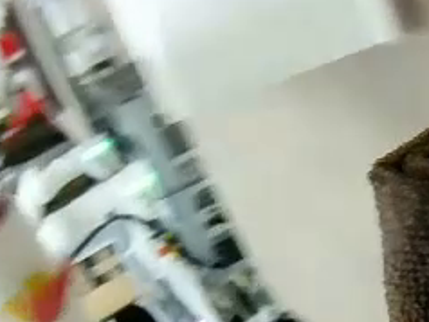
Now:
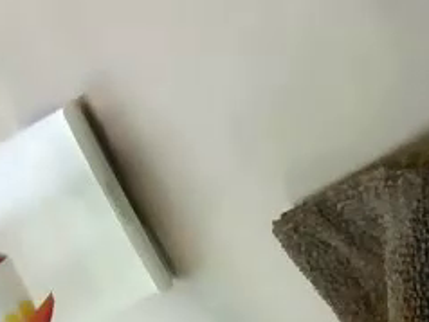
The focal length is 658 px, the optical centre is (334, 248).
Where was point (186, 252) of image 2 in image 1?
out of view
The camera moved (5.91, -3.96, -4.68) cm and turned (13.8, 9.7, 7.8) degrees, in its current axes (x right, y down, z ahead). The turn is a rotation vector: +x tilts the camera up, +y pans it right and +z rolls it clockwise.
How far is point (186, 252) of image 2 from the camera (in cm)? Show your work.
In image 1: out of view, so can't triangulate
Estimated depth ≈ 30.7 cm
